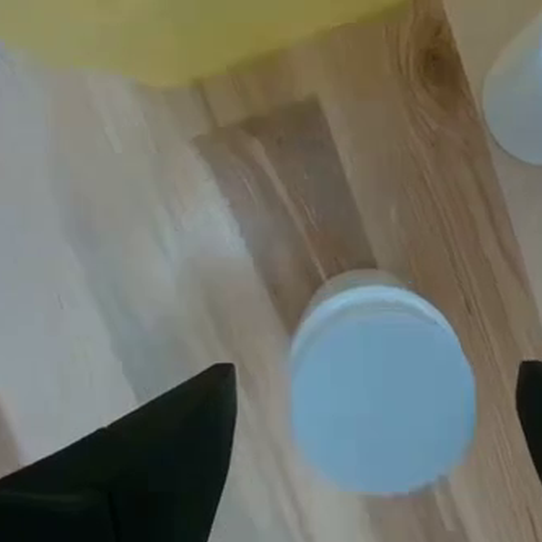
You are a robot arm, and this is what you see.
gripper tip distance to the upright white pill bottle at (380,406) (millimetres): 12
